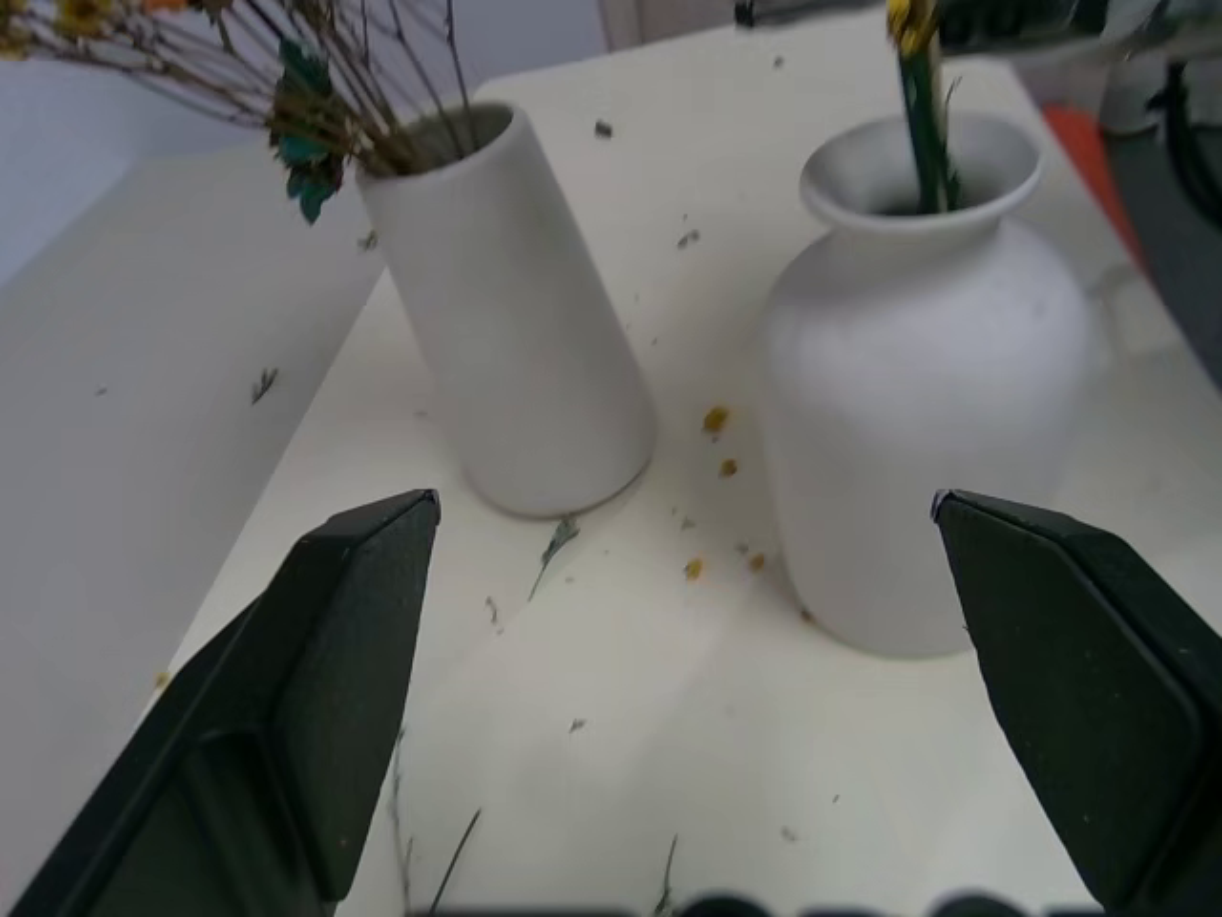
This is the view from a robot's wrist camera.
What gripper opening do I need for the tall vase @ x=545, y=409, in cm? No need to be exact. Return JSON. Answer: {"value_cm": 6}
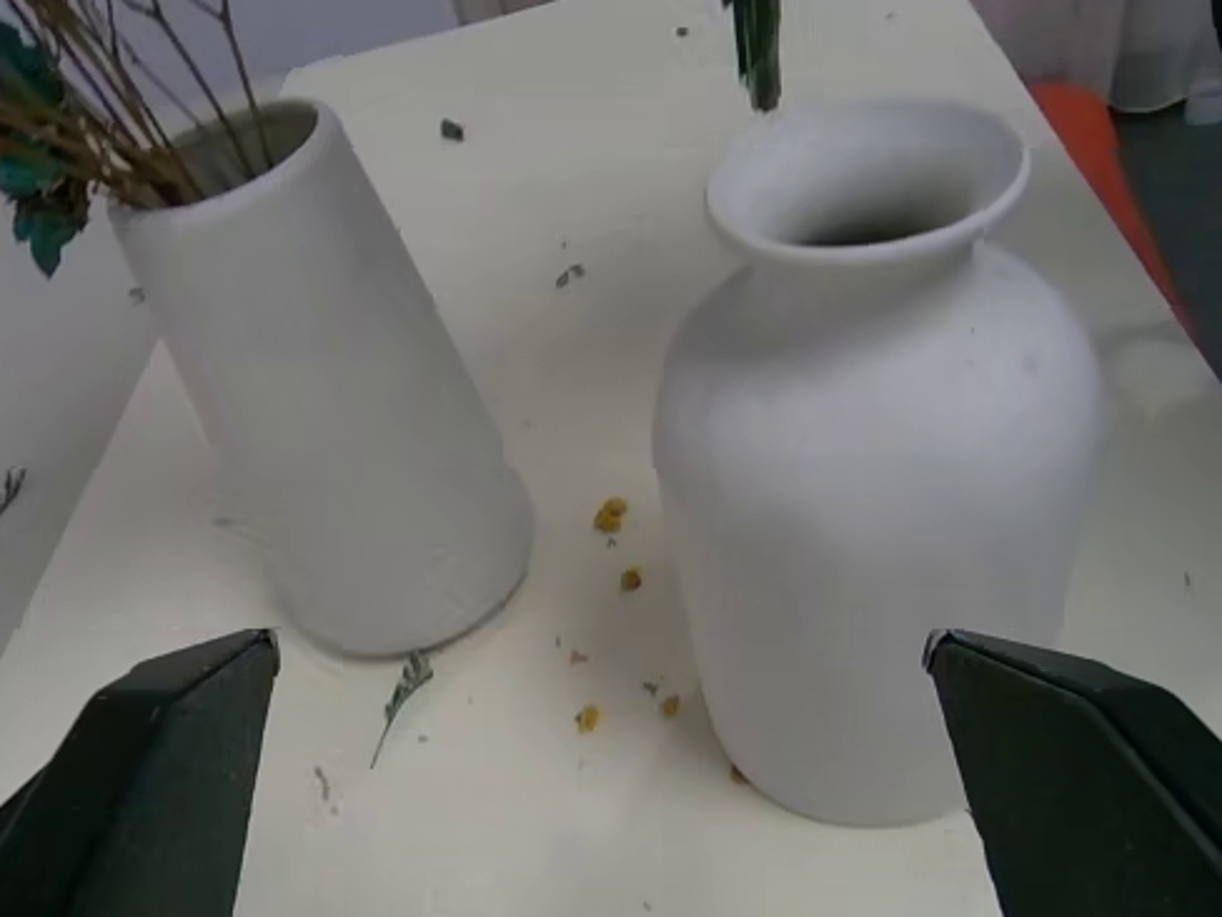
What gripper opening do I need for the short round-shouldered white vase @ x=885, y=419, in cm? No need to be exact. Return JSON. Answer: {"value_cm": 7}
